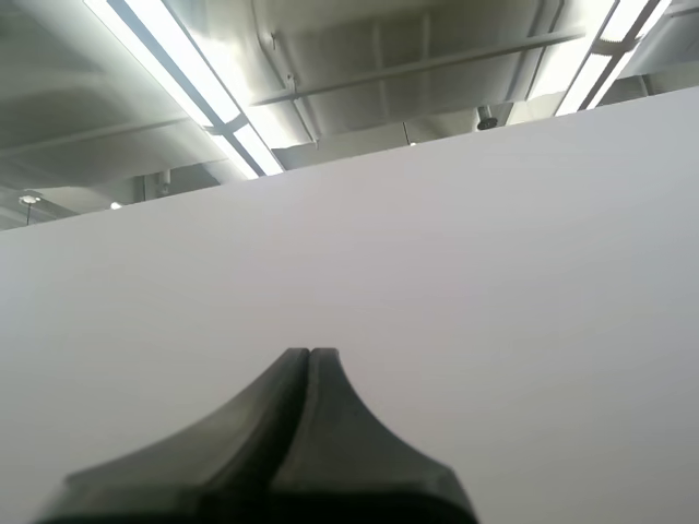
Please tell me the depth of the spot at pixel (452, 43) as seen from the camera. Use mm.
2080 millimetres
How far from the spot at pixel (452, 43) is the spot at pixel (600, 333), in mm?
2072 millimetres
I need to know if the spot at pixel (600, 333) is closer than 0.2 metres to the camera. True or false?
false
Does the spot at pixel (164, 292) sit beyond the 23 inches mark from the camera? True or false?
false
